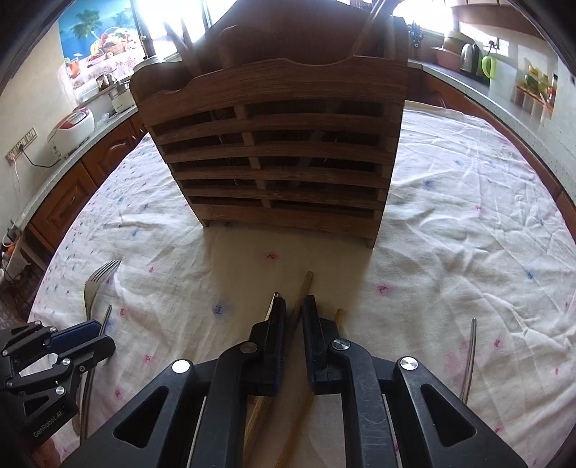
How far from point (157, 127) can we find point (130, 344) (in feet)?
0.487

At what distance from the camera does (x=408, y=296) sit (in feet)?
0.390

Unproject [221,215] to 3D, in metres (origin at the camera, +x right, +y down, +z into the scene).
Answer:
(-0.053, -0.024, 0.160)

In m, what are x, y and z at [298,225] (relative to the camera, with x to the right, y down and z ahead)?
(0.004, -0.015, 0.149)

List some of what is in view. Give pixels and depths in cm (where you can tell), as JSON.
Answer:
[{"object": "kettle", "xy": [470, 58]}, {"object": "rice cooker", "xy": [72, 130]}, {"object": "floral cloth", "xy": [468, 223], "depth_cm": 14.2}]

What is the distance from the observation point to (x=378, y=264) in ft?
0.443

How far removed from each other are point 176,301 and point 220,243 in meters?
0.055

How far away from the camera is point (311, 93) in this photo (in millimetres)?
75

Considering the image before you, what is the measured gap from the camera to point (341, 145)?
9.4 centimetres

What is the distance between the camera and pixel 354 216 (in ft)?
0.419

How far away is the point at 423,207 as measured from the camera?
6.25 inches

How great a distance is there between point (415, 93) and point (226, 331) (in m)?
1.191

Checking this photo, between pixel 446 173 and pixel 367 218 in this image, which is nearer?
pixel 367 218

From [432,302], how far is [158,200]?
0.886ft

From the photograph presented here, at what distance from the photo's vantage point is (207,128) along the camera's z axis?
100 mm

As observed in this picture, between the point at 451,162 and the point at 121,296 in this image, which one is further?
the point at 451,162

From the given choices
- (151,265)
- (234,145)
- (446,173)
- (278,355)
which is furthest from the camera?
(446,173)

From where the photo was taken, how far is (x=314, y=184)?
120mm
